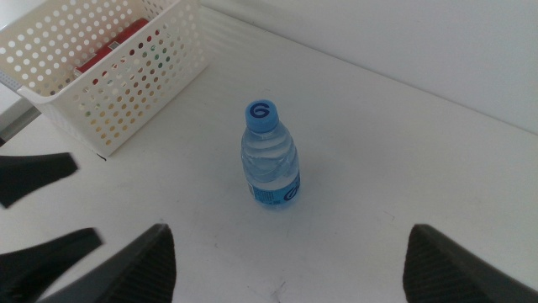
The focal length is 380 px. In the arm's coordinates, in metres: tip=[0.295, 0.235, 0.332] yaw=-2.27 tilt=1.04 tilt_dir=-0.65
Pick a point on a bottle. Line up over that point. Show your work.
Bottle: pixel (271, 157)
Where the gripper would land: below the image
Offset right in the image ≈ -0.020 m
Offset up in the image ≈ 0.191 m
Image right, in the arm's axes = (cos(yaw), sin(yaw)) = (cos(-2.27), sin(-2.27)) = (-0.644, -0.765)
Image up, in the arm's axes = (-sin(yaw), cos(yaw)) = (0.765, -0.644)
Move = offset right × image right + offset up × image up = -0.020 × (-0.644, -0.765) + 0.191 × (0.765, -0.644) = (0.159, -0.108) m
Target = tip + move = (0.295, 0.235) + (0.159, -0.108) = (0.454, 0.127) m
Length of the move = √(0.159² + (-0.108)²) = 0.192 m
Lined up already (within 0.02 m)? 0.192 ≥ 0.02, so no
